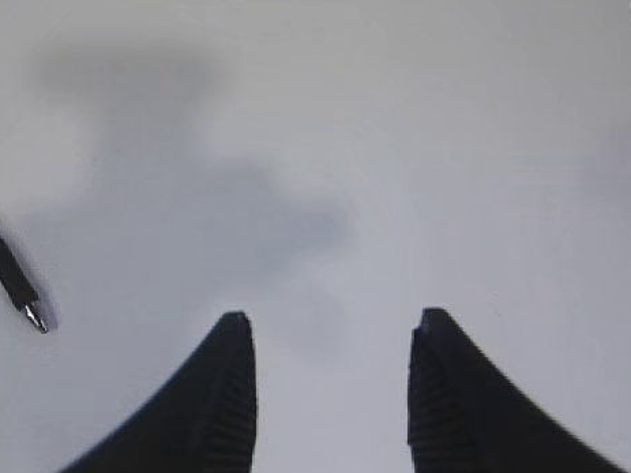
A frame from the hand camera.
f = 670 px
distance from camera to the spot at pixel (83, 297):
354mm.
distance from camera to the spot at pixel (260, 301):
360mm.
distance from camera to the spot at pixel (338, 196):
373mm.
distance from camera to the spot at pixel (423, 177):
378mm.
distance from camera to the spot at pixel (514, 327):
366mm.
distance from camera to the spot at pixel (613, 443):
358mm.
